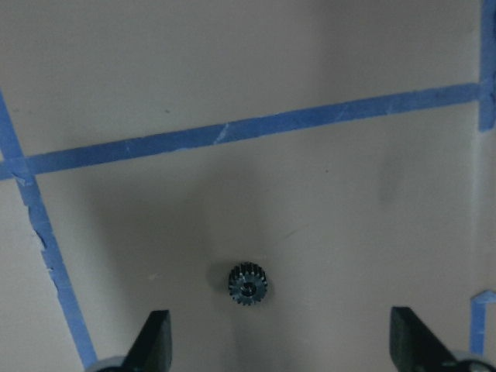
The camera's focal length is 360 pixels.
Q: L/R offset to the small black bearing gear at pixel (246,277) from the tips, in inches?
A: 0.6 inches to the left.
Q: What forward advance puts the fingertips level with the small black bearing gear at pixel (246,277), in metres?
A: The small black bearing gear at pixel (246,277) is 0.035 metres ahead.
